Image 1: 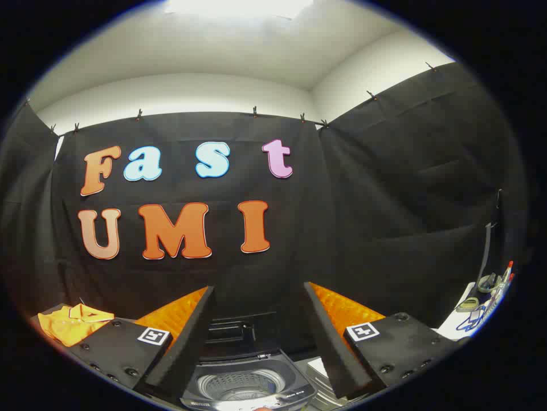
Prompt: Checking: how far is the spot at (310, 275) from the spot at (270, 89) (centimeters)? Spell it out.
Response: Two hundred eight centimetres.

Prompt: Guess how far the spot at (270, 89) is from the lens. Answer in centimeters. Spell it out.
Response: One hundred sixty-six centimetres.

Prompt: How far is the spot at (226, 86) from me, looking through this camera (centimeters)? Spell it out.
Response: One hundred forty-three centimetres.

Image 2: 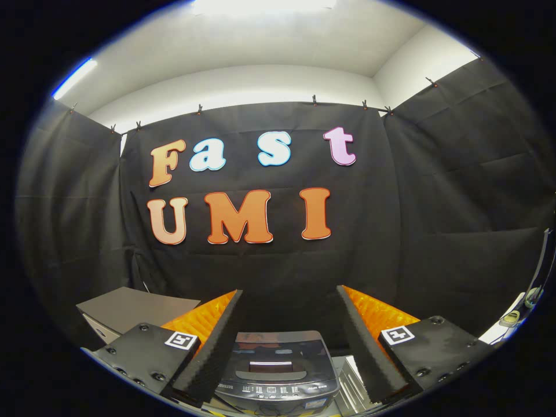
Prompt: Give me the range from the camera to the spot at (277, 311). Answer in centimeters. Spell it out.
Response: Ninety-five centimetres.

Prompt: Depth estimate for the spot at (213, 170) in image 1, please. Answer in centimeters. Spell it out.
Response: Ninety-six centimetres.

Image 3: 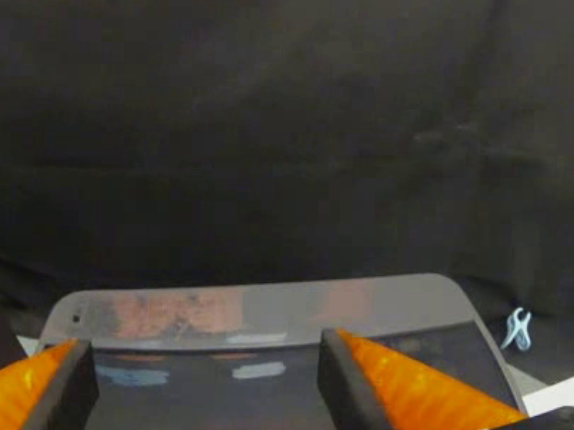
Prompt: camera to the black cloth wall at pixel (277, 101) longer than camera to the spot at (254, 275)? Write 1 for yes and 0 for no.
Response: 0

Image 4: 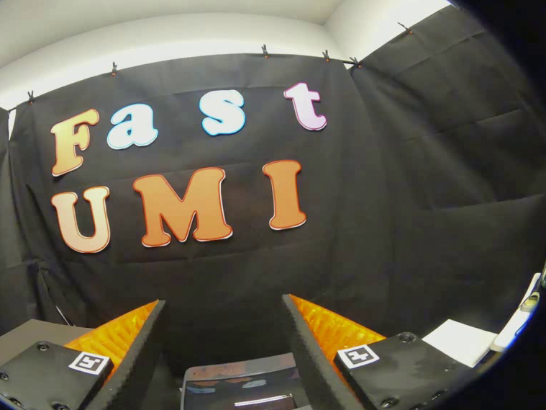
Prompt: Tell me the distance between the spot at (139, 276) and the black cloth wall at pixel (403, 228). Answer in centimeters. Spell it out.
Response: One hundred twenty-five centimetres.

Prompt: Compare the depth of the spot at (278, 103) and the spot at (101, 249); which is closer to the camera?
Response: The spot at (101, 249).

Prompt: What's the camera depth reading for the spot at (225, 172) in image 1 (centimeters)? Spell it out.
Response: Ninety-eight centimetres.

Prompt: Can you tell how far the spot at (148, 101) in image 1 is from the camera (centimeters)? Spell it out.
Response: One hundred six centimetres.

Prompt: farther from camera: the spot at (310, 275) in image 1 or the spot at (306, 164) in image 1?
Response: The spot at (306, 164) in image 1.

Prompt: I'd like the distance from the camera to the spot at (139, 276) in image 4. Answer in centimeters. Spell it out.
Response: Seventy-eight centimetres.

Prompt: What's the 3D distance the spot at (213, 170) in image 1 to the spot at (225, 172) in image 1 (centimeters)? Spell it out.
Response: Seven centimetres.

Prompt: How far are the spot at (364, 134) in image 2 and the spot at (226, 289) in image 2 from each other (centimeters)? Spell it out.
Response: One hundred forty-three centimetres.

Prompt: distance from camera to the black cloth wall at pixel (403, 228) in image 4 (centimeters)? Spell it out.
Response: One hundred four centimetres.

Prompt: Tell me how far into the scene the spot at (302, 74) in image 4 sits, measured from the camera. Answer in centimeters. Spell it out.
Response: One hundred four centimetres.

